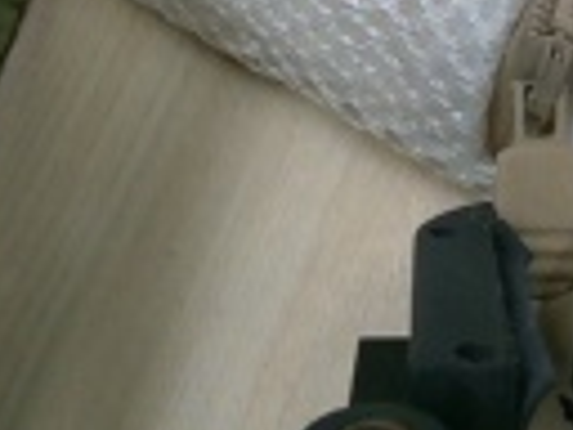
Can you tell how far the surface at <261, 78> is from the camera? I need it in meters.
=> 0.139 m, roughly.
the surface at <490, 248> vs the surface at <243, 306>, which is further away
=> The more distant is the surface at <243, 306>.
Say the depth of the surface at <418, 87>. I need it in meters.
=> About 0.110 m.
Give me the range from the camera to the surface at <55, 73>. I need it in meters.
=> Somewhere near 0.151 m.
